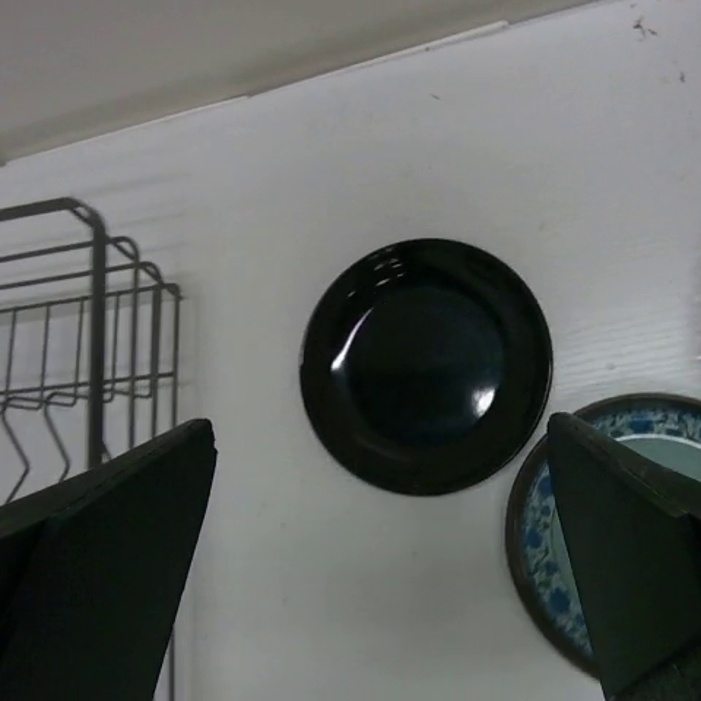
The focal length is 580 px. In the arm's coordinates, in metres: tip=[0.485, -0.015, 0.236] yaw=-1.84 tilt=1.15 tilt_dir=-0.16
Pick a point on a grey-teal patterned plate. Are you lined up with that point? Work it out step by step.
Grey-teal patterned plate: at (684, 434)
Going straight down, the gripper lands at: (478, 470)
Error right in the image ~ 0.110 m
Error up in the image ~ 0.016 m
Image right, in the arm's axes = (cos(yaw), sin(yaw)) = (cos(-1.84), sin(-1.84)) = (-0.266, -0.964)
Image up, in the arm's axes = (-sin(yaw), cos(yaw)) = (0.964, -0.266)
Move = error right * image right + error up * image up = 0.110 * (-0.266, -0.964) + 0.016 * (0.964, -0.266) = (-0.014, -0.110) m
New position = tip + move = (0.485, -0.015) + (-0.014, -0.110) = (0.471, -0.125) m
Length of the move = sqrt((-0.014)**2 + (-0.110)**2) = 0.111 m
Lined up (within 0.02 m)? 0.111 >= 0.02, so no
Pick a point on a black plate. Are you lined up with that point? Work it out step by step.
Black plate: at (428, 361)
Going straight down, the gripper lands at: (478, 470)
Error right in the image ~ -0.028 m
Error up in the image ~ 0.066 m
Image right, in the arm's axes = (cos(yaw), sin(yaw)) = (cos(-1.84), sin(-1.84)) = (-0.266, -0.964)
Image up, in the arm's axes = (-sin(yaw), cos(yaw)) = (0.964, -0.266)
Move = error right * image right + error up * image up = -0.028 * (-0.266, -0.964) + 0.066 * (0.964, -0.266) = (0.071, 0.009) m
New position = tip + move = (0.485, -0.015) + (0.071, 0.009) = (0.556, -0.006) m
Length of the move = sqrt(0.071**2 + 0.009**2) = 0.072 m
Lined up (within 0.02 m)? 0.072 >= 0.02, so no
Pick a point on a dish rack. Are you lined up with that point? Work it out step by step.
Dish rack: at (57, 368)
Going straight down, the gripper lands at: (478, 470)
Error right in the image ~ -0.308 m
Error up in the image ~ 0.083 m
Image right, in the arm's axes = (cos(yaw), sin(yaw)) = (cos(-1.84), sin(-1.84)) = (-0.266, -0.964)
Image up, in the arm's axes = (-sin(yaw), cos(yaw)) = (0.964, -0.266)
Move = error right * image right + error up * image up = -0.308 * (-0.266, -0.964) + 0.083 * (0.964, -0.266) = (0.162, 0.275) m
New position = tip + move = (0.485, -0.015) + (0.162, 0.275) = (0.647, 0.260) m
Length of the move = sqrt(0.162**2 + 0.275**2) = 0.319 m
Lined up (within 0.02 m)? 0.319 >= 0.02, so no
